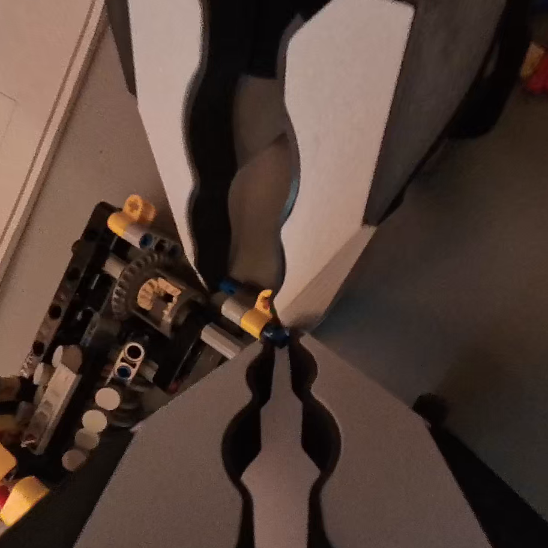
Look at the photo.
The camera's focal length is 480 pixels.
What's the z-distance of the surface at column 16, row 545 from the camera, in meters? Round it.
0.07 m.
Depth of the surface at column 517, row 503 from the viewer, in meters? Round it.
0.07 m.
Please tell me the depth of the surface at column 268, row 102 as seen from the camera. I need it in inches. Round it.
6 in.
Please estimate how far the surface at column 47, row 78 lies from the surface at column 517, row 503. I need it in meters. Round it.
0.25 m.
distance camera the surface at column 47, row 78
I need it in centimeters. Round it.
24 cm.
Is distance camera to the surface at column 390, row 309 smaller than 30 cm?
Yes.
